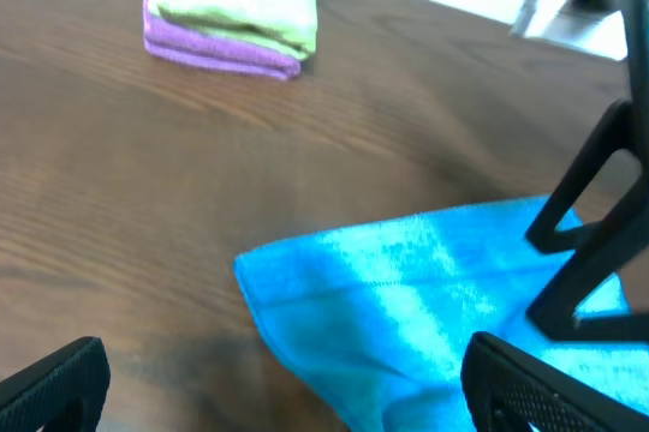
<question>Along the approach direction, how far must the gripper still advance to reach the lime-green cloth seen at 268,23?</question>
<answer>12.5 inches in the pointing direction.</answer>
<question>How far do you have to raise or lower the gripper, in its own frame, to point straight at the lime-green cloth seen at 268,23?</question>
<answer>It's 2.9 inches up.</answer>
